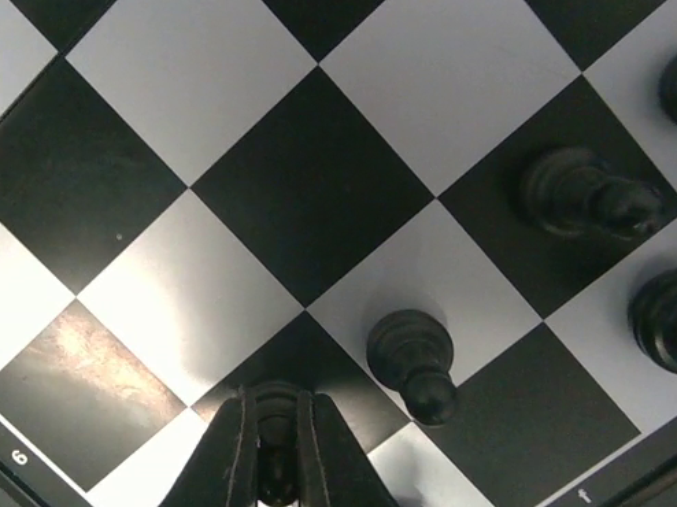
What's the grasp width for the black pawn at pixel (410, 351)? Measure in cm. Looks like 1.4 cm.
